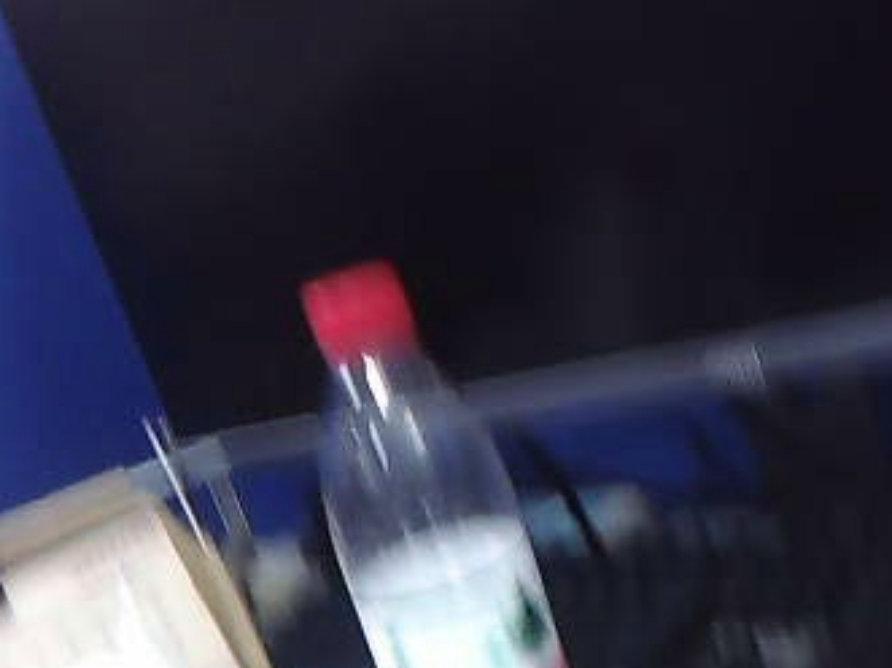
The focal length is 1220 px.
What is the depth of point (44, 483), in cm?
81.9
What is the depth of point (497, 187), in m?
0.52
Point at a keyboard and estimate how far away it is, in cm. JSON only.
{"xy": [879, 642], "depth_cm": 46.1}
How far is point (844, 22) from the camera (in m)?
0.44
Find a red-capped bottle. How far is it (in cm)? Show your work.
Location: (429, 534)
Opposite edges: (365, 626), (537, 572)
Apparent size = sqrt((537 - 365)^2 + (626 - 572)^2) = 180 px
Actual size: about 6.0 cm
Depth = focal length * actual size / apparent size = 1220 * 6.0 / 180 = 40.7 cm
